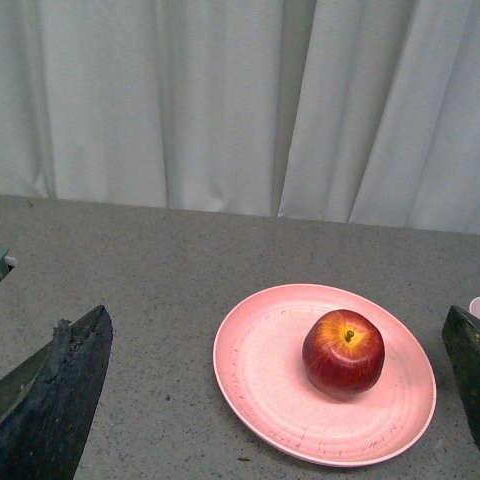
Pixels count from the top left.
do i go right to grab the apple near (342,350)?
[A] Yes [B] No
A
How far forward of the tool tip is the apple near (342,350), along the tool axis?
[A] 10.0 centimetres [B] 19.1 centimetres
B
